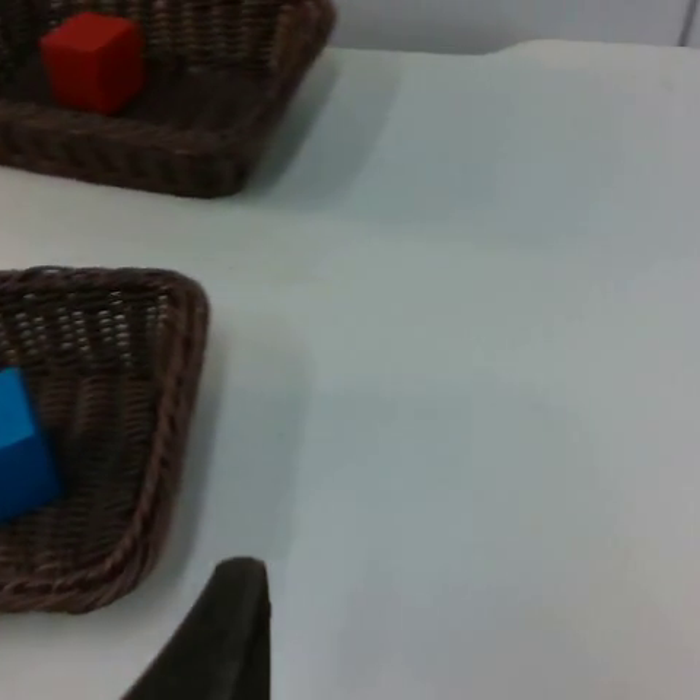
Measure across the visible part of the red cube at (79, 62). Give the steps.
True span ≈ 6.9 cm
Edges: (44, 62), (142, 62)
Span in the image = 142 - 44 = 98 px
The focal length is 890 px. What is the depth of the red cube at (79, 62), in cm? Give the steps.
Depth = focal length * true span / span in the image = 890 * 6.9 / 98 = 62.7 cm
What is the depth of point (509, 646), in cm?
39.6
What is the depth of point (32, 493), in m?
0.440
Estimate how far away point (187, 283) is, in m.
0.469
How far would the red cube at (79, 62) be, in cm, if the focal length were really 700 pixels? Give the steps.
Depth = focal length * true span / span in the image = 700 * 6.9 / 98 = 49.3 cm
